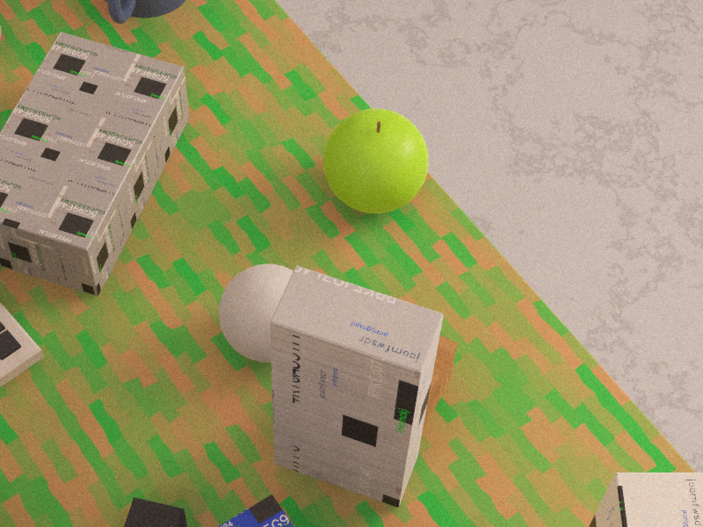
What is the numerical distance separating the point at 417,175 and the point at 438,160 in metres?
1.04

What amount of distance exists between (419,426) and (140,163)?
11.31 inches

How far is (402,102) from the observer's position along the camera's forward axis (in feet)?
6.77

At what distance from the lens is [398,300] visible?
0.75 m

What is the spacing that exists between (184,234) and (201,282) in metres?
0.04

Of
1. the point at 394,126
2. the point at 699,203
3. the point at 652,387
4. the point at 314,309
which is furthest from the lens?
the point at 699,203

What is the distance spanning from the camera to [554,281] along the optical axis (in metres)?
1.90

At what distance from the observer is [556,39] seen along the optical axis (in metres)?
2.14

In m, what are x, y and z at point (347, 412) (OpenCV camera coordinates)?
(-0.002, 0.087, 0.799)

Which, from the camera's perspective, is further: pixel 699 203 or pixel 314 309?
pixel 699 203

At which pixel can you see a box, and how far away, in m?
[84,158], 0.953 m

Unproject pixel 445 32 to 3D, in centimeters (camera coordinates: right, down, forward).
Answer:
(14.8, -36.2, 214.2)

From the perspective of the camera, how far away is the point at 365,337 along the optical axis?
0.74m

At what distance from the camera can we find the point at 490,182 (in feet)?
6.53

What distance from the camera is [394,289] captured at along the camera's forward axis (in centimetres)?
97.7

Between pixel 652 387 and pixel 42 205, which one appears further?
pixel 652 387

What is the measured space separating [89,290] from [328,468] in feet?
0.72

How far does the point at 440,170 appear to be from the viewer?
6.555 ft
